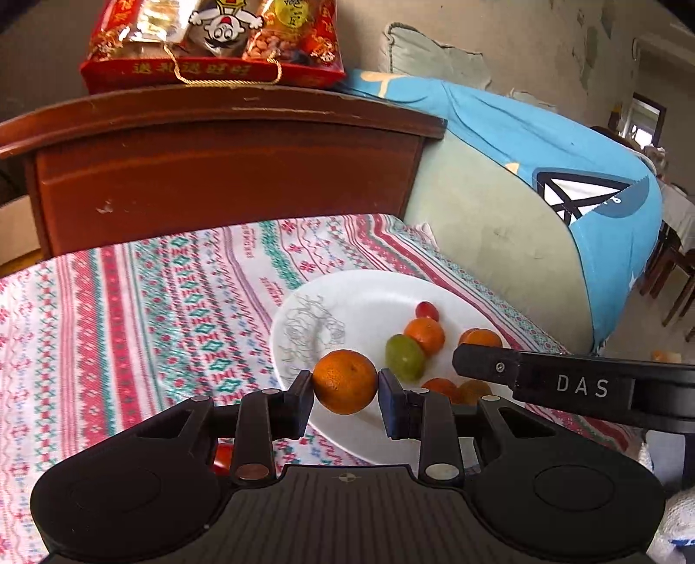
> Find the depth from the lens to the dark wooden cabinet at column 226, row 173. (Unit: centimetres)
approx. 26.5 centimetres
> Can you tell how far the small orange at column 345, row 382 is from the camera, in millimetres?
approx. 135 millimetres
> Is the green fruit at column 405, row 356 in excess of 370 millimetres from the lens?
no
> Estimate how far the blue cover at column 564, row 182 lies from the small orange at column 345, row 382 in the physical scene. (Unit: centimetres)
approx. 31.6 centimetres
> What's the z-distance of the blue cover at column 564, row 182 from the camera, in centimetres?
approx. 27.5 centimetres
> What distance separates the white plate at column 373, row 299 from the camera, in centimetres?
approx. 29.5 centimetres
